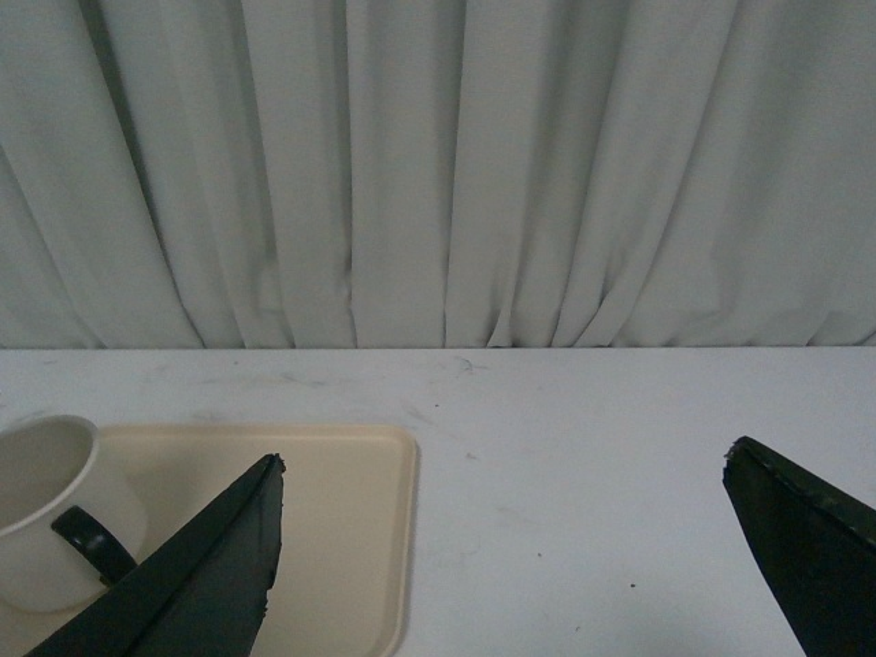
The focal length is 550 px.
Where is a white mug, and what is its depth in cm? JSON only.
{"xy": [71, 512], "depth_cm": 30.3}
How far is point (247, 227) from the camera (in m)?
0.526
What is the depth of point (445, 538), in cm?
40.2
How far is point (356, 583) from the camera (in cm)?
36.6
